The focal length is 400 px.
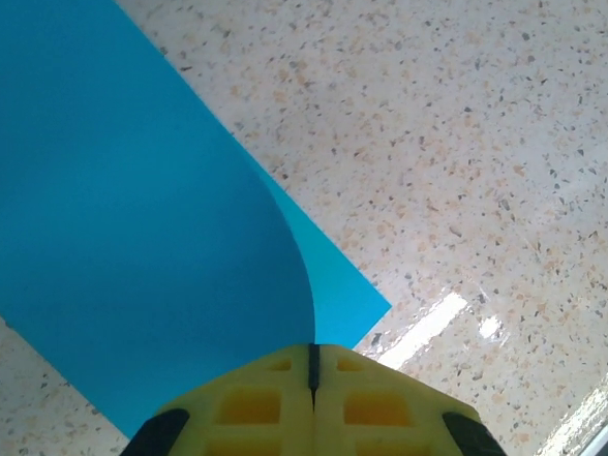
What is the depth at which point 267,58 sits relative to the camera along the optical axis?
6.10 inches

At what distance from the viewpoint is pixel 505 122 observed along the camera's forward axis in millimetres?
173

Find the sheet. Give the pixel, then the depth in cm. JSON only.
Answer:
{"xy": [133, 231], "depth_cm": 14.3}

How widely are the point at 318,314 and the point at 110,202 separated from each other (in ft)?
0.282

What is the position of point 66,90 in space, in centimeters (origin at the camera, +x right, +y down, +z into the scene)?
(-8.4, -4.9, 14.1)

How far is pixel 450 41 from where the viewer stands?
17.0 cm

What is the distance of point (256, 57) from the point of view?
0.154m

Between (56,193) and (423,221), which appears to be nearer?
(56,193)

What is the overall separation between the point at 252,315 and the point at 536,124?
147mm

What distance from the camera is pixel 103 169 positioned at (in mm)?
142

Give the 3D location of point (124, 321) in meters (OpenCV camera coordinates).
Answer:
(-0.062, 0.032, 0.141)

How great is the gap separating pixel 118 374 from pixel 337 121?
122 millimetres

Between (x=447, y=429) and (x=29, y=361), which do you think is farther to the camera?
(x=29, y=361)

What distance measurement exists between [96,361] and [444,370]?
0.427 feet

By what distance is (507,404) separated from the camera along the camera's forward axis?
166 mm

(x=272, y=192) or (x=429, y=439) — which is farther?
(x=272, y=192)

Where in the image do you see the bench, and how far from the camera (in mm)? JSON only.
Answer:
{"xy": [476, 127], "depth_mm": 170}

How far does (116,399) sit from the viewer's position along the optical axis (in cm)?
13.9

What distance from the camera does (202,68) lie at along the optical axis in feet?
0.493
